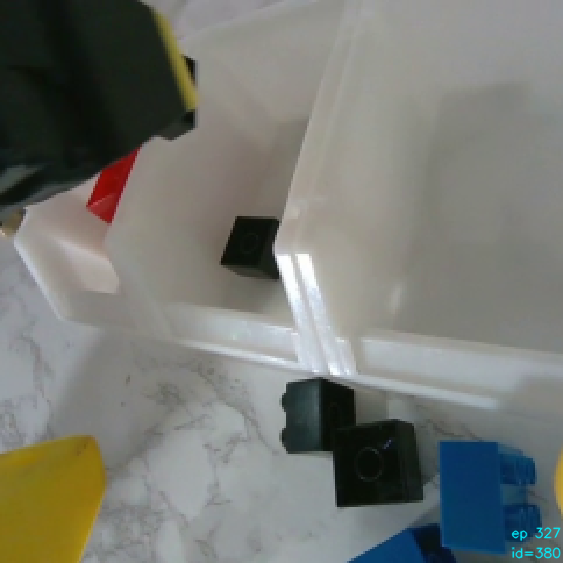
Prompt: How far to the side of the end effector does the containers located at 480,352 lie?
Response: right: 52 millimeters

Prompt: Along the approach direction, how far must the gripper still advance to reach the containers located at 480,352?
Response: 66 millimeters

